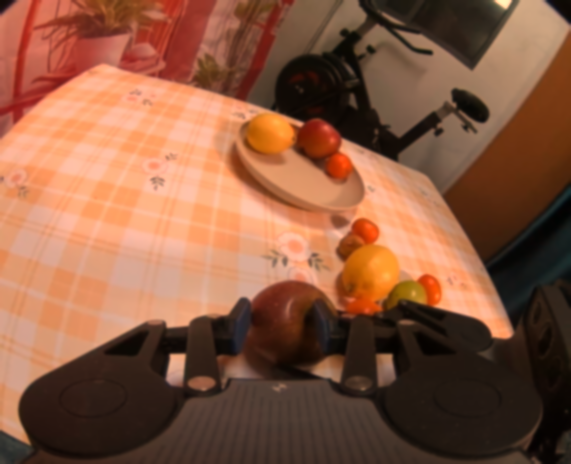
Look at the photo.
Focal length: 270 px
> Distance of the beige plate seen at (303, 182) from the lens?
35.3 cm
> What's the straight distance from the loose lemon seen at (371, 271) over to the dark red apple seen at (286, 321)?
12.5 cm
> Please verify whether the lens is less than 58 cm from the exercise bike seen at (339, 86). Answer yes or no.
No
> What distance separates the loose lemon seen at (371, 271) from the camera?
23.7 cm
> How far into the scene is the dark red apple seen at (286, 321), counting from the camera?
14.4 cm
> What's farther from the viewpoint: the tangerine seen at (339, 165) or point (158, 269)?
The tangerine seen at (339, 165)
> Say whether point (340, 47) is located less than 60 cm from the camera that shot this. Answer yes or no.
No
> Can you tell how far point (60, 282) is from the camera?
15.1 cm
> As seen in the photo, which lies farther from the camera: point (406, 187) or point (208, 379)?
Point (406, 187)
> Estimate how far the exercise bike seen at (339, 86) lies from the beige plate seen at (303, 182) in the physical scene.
110.6 cm
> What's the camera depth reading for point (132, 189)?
23.3 cm
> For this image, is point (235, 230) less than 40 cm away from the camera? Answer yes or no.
Yes
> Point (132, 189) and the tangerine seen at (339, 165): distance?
28.2 cm
